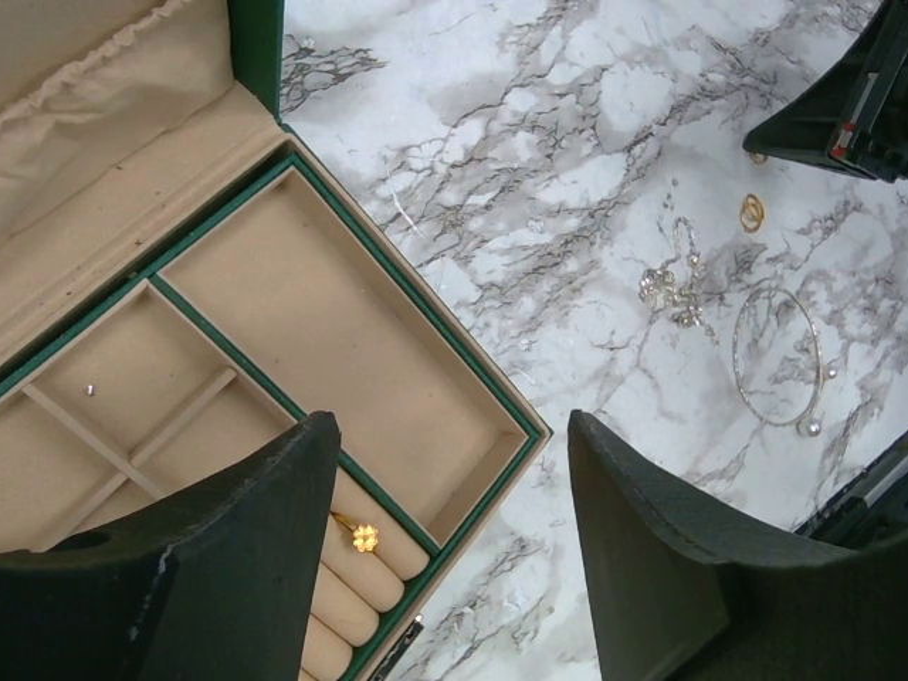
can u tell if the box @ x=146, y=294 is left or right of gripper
left
